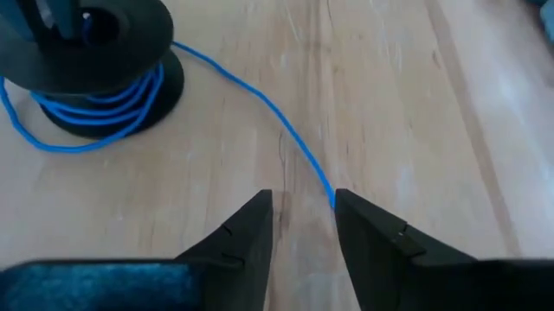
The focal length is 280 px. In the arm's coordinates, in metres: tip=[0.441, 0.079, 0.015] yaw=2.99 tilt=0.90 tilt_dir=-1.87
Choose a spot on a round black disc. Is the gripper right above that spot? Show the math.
Round black disc: pixel (170, 92)
Where the gripper would land: (290, 219)
Offset right in the picture ≈ -0.063 m
Offset up in the picture ≈ 0.061 m
Picture right, in the arm's axes = (cos(yaw), sin(yaw)) = (cos(2.99), sin(2.99)) = (-0.989, 0.151)
Picture up, in the arm's axes = (-sin(yaw), cos(yaw)) = (-0.151, -0.989)
Move = offset right × picture right + offset up × picture up = -0.063 × (-0.989, 0.151) + 0.061 × (-0.151, -0.989) = (0.053, -0.070) m
New position = tip + move = (0.441, 0.079) + (0.053, -0.070) = (0.494, 0.009) m
Length of the move = √(0.053² + (-0.070)²) = 0.088 m
Lined up (within 0.02 m)? 0.088 ≥ 0.02, so no
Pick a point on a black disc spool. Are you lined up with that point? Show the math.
Black disc spool: pixel (70, 70)
Where the gripper would land: (290, 219)
Offset right in the picture ≈ -0.089 m
Offset up in the picture ≈ 0.037 m
Picture right, in the arm's axes = (cos(yaw), sin(yaw)) = (cos(2.99), sin(2.99)) = (-0.989, 0.151)
Picture up, in the arm's axes = (-sin(yaw), cos(yaw)) = (-0.151, -0.989)
Move = offset right × picture right + offset up × picture up = -0.089 × (-0.989, 0.151) + 0.037 × (-0.151, -0.989) = (0.082, -0.050) m
New position = tip + move = (0.441, 0.079) + (0.082, -0.050) = (0.523, 0.029) m
Length of the move = √(0.082² + (-0.050)²) = 0.096 m
Lined up (within 0.02 m)? 0.096 ≥ 0.02, so no
